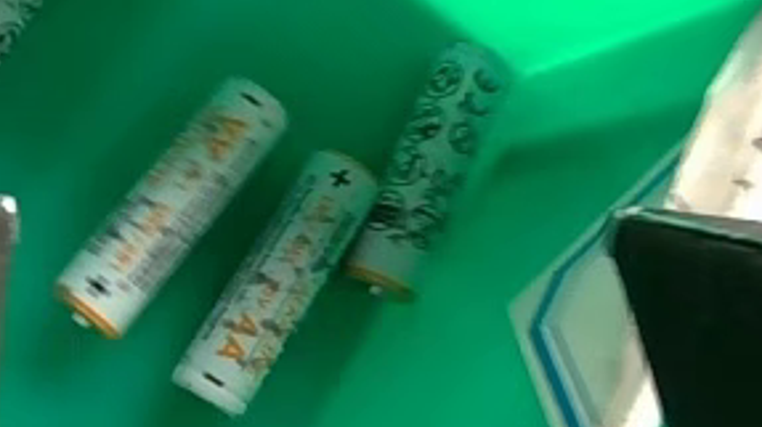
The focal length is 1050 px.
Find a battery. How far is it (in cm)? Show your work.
Pixel: (144, 237)
Edges: (80, 319), (263, 91)
Size in the image = sqrt((263 - 80)^2 + (319 - 91)^2) = 292 px
Physical size: about 6.2 cm
Depth = focal length * physical size / size in the image = 1050 * 6.2 / 292 = 22.3 cm
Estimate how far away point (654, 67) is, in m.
0.215
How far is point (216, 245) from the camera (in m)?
0.232
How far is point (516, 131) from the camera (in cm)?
24.7
